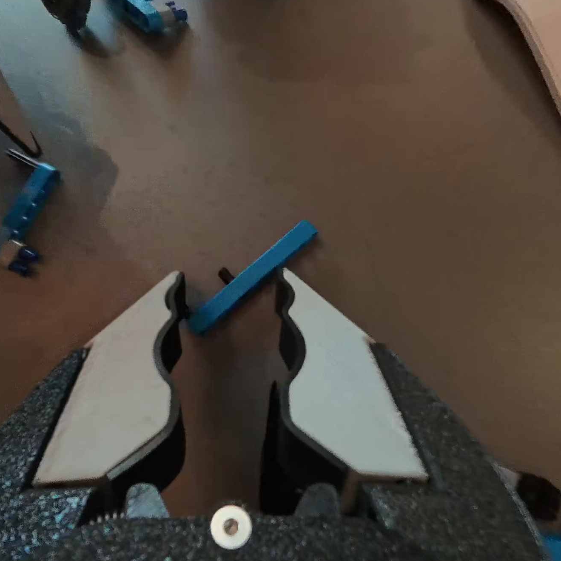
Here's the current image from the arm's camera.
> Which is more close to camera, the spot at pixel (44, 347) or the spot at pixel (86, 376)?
the spot at pixel (86, 376)
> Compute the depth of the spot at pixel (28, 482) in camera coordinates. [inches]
approximately 2.1 in
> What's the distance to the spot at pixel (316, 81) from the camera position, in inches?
approximately 7.1 in
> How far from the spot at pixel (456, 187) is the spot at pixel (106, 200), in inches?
approximately 6.5 in
